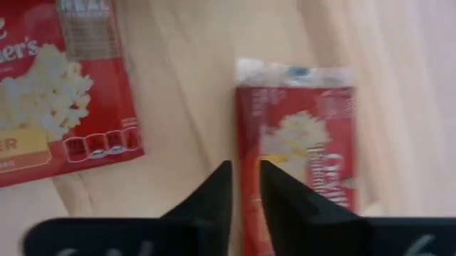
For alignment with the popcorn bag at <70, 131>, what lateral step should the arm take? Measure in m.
0.102 meters left

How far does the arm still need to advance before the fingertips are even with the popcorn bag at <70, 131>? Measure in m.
0.029 meters

